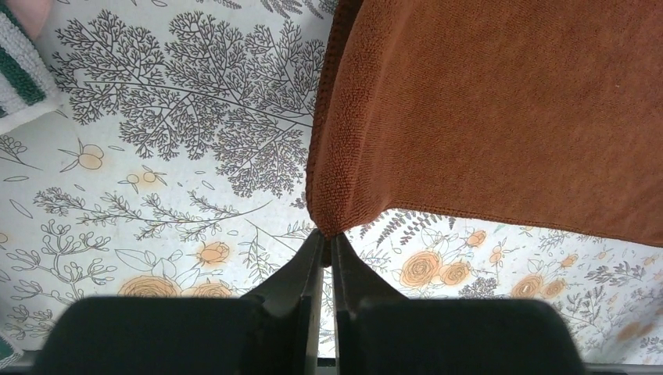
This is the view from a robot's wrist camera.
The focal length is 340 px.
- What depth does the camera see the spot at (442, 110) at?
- about 22.8 cm
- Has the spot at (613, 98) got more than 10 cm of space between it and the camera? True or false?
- true
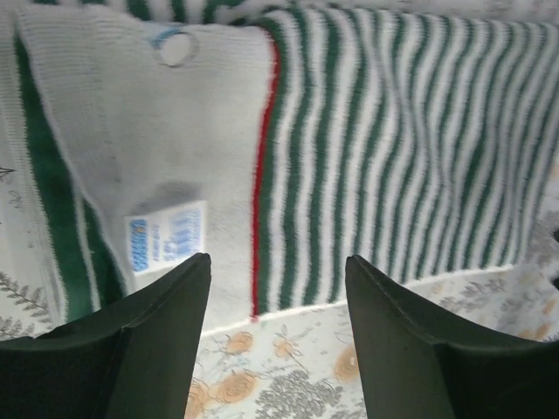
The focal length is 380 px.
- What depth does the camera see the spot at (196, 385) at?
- about 25.4 cm
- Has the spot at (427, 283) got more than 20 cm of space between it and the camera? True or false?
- true
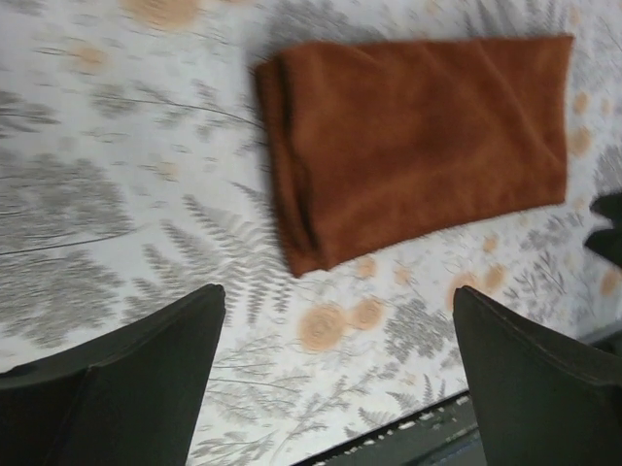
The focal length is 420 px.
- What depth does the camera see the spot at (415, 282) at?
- about 35.2 cm
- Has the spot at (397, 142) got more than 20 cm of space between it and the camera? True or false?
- true
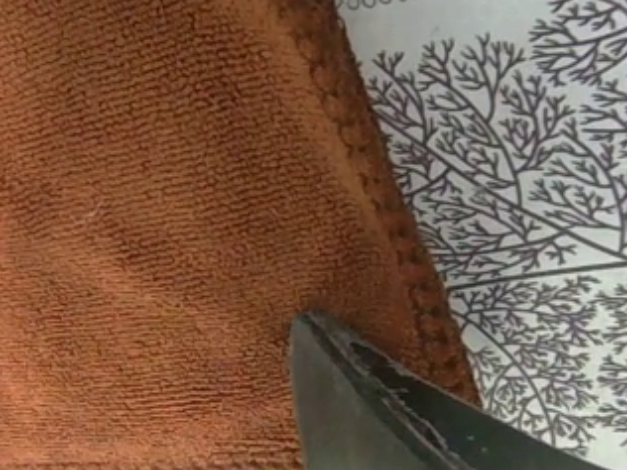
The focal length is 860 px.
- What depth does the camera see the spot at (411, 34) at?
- about 12.5 cm
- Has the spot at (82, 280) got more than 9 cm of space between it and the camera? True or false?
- true
